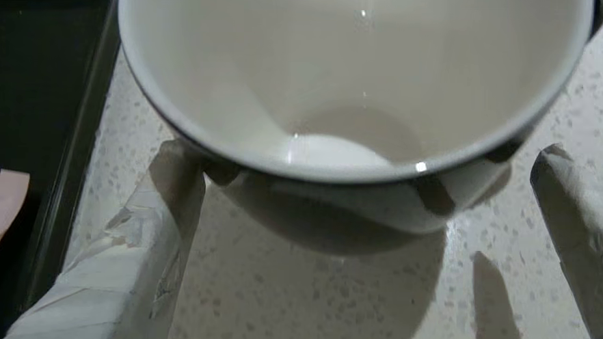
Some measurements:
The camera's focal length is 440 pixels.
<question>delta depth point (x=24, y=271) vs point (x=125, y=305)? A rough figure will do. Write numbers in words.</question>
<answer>Eighty-eight millimetres</answer>
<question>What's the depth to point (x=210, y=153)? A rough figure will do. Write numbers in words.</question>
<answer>Seventy-three millimetres</answer>
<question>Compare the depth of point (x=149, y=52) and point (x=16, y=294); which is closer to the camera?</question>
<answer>Point (x=149, y=52)</answer>
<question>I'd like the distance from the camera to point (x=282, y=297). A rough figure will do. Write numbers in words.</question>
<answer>One hundred fifty-four millimetres</answer>
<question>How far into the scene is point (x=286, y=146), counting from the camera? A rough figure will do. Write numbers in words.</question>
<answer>One hundred fifty-five millimetres</answer>
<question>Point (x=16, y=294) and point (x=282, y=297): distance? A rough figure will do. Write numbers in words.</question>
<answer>Ninety-one millimetres</answer>
